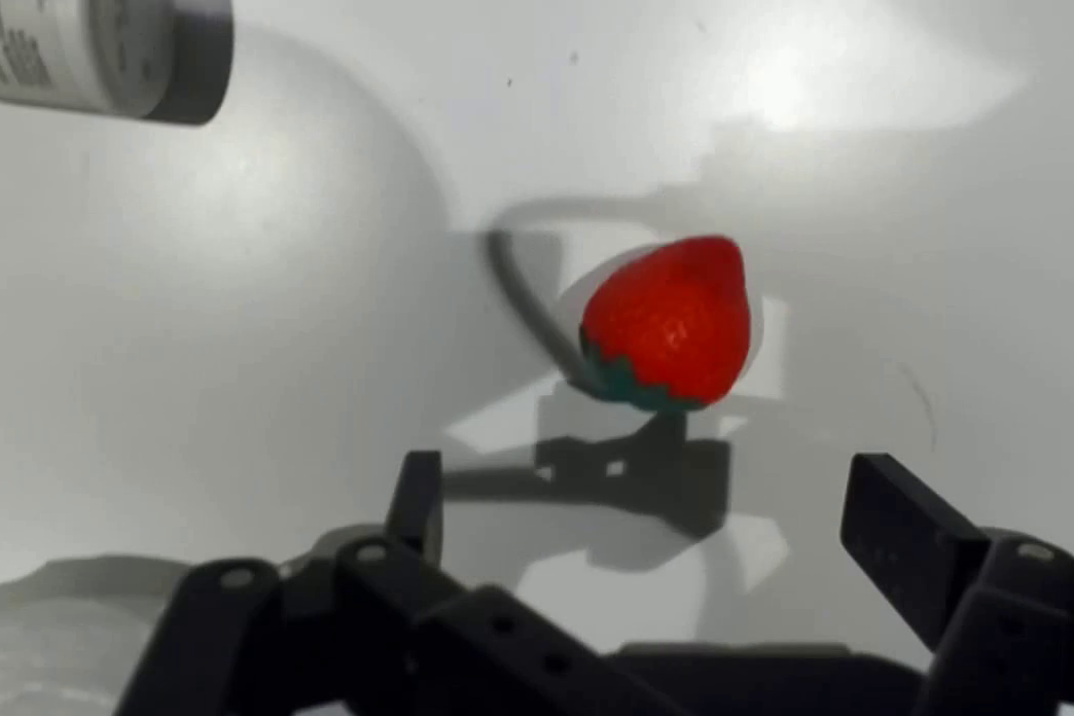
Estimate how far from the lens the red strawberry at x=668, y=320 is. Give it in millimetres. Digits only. 189
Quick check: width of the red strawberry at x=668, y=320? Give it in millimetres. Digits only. 44
